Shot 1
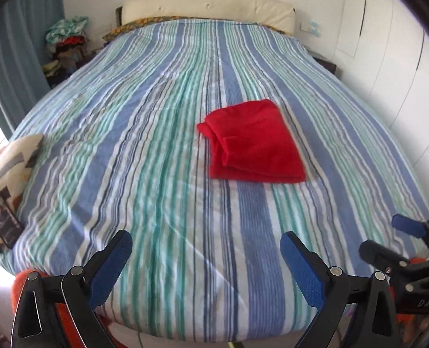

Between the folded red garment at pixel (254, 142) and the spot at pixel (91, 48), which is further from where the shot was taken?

the spot at pixel (91, 48)

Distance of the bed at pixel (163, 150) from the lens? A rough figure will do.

approx. 37 cm

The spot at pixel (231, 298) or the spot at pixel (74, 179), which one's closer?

the spot at pixel (231, 298)

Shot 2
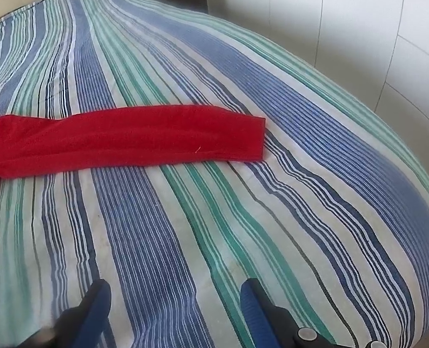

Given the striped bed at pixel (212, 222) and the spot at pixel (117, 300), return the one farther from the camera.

the striped bed at pixel (212, 222)

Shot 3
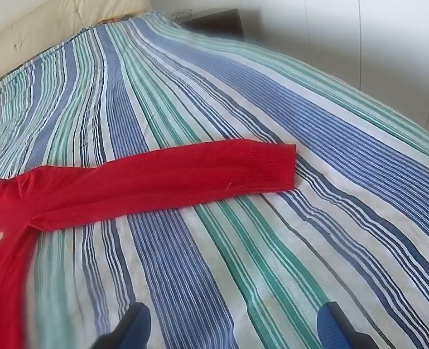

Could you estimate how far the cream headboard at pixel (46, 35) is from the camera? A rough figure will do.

approx. 131 cm

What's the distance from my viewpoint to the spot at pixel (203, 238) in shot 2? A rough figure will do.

approx. 20 cm

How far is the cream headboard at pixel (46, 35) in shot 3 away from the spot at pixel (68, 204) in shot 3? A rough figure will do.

approx. 157 cm

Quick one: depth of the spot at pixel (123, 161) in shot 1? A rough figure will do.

approx. 35 cm

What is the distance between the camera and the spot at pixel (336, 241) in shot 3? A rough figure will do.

approx. 19 cm

